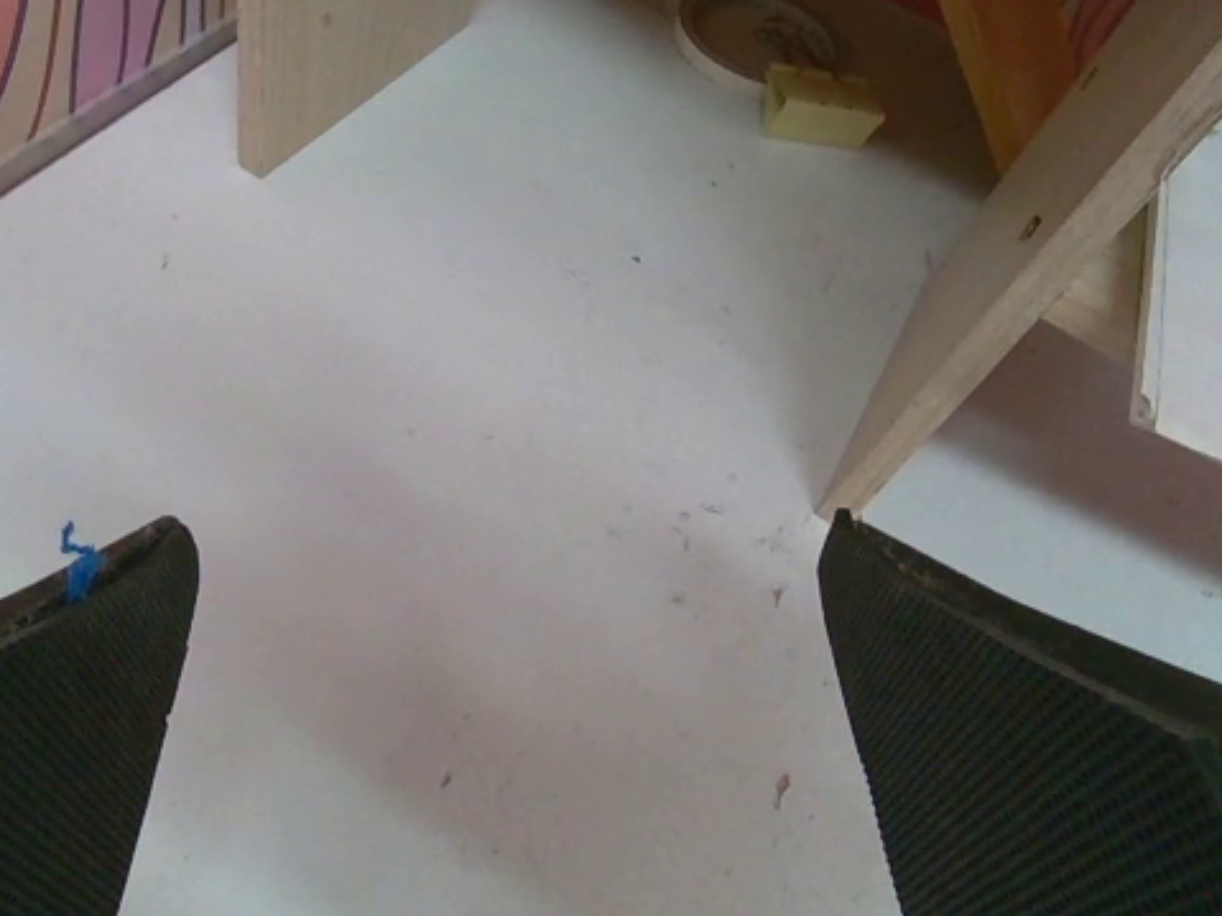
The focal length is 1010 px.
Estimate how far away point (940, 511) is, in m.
0.36
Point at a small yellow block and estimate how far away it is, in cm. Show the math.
Location: (820, 108)
Opposite edges: (765, 98), (884, 117)
Apparent size = √((884 - 765)² + (117 - 98)²) = 121 px
True size ≈ 5.6 cm
Depth = focal length × true size / apparent size = 1010 × 5.6 / 121 = 46.7 cm
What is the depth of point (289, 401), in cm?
33.0
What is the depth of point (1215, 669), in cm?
34.5
